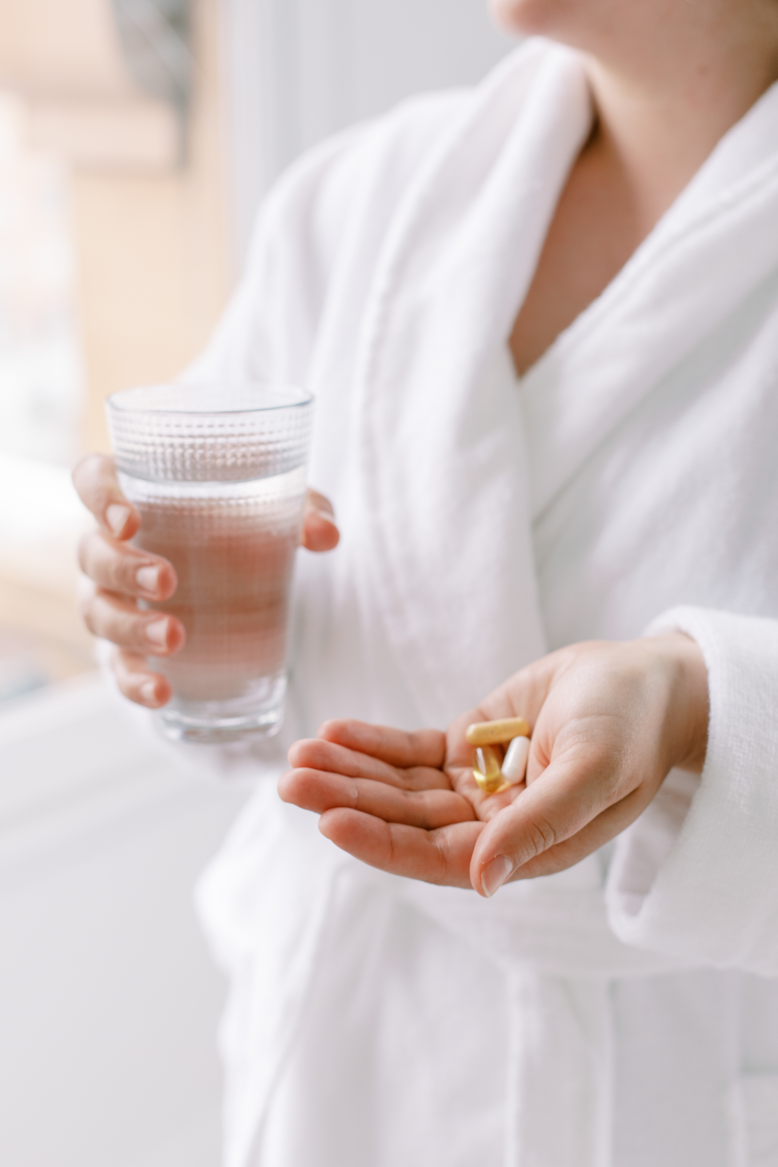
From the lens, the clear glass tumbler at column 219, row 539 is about fifty-three centimetres away.
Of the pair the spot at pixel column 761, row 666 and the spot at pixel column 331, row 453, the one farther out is the spot at pixel column 331, row 453.
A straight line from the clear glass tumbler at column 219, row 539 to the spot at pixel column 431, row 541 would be ten centimetres long.
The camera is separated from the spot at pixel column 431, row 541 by fifty-eight centimetres.
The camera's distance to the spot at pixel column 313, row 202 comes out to seventy centimetres.
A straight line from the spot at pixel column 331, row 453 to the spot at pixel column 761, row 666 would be twenty-four centimetres long.
